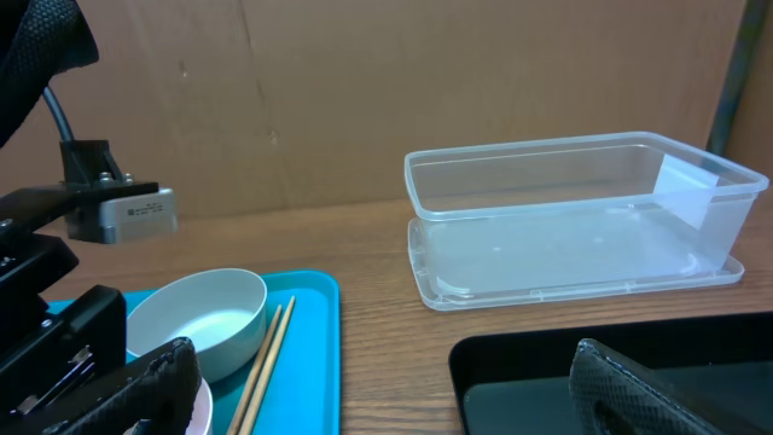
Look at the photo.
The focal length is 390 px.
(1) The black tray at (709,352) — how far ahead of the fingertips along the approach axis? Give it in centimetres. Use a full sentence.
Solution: Looking down the gripper's axis, the fingertips are behind the black tray at (709,352) by 15.5 centimetres.
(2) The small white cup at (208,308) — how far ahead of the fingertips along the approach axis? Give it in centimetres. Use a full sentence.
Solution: Looking down the gripper's axis, the fingertips are behind the small white cup at (208,308) by 25.3 centimetres.
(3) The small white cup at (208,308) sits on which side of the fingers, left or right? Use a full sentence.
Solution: Compared with the jaws, the small white cup at (208,308) is off to the left.
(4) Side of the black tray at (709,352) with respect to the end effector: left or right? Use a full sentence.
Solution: The black tray at (709,352) is positioned to the gripper's right.
